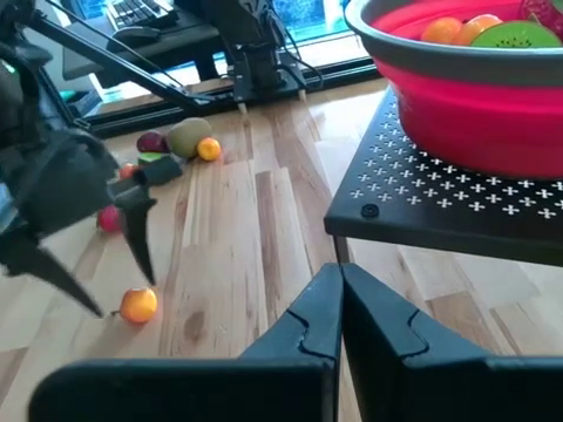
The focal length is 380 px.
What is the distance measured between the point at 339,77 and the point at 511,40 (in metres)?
0.503

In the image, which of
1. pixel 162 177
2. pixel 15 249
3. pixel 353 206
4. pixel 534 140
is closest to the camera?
pixel 534 140

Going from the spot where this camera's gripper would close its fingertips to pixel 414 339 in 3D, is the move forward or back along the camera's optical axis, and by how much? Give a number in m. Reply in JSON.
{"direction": "back", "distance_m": 0.047}

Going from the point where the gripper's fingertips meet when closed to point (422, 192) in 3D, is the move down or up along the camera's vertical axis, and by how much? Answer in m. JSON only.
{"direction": "up", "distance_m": 0.029}

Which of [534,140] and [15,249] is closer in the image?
[534,140]

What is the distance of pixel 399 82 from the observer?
0.597ft

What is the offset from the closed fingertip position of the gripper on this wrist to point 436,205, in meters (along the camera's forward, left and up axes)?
(0.088, -0.064, 0.021)

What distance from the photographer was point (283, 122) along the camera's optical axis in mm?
610

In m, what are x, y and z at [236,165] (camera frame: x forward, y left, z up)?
(0.535, 0.061, 0.063)

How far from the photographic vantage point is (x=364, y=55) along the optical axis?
2.368ft

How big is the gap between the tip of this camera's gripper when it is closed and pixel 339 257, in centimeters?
12.6

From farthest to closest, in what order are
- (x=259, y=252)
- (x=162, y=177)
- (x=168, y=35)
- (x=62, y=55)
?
(x=168, y=35), (x=62, y=55), (x=259, y=252), (x=162, y=177)

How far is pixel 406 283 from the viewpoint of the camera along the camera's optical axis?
32.5 cm

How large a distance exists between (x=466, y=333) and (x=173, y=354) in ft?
0.770

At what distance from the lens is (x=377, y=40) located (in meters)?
0.169

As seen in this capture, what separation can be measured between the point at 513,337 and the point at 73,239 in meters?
0.475

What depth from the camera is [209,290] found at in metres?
0.368

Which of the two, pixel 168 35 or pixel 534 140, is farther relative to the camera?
pixel 168 35

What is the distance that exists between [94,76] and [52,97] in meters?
0.261

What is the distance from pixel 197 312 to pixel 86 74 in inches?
28.01

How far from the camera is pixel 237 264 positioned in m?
0.387

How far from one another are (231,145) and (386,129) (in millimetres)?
351

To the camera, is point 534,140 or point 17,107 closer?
point 534,140

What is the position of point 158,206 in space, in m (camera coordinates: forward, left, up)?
(0.494, 0.154, 0.005)

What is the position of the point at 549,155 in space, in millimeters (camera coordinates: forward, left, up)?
(167, -125, 26)

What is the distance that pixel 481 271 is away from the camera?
12.44 inches

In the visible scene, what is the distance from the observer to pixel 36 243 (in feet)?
0.956
